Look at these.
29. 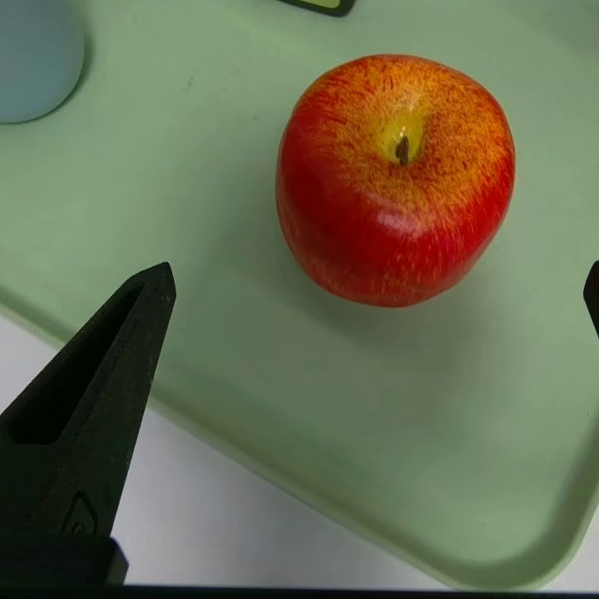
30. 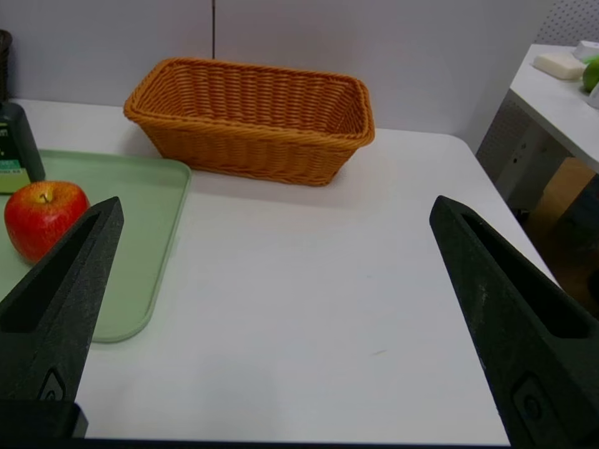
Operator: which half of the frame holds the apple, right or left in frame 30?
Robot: left
